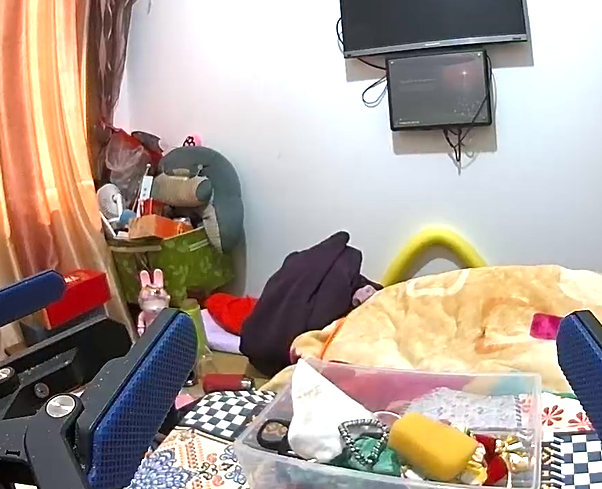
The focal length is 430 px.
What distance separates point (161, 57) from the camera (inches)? about 82.8 inches
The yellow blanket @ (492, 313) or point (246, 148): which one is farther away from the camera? point (246, 148)
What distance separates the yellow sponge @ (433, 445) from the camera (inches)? about 11.6 inches
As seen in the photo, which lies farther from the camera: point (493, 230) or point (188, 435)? point (493, 230)
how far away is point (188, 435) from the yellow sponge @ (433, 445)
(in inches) about 12.6 inches
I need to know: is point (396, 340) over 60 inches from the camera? no
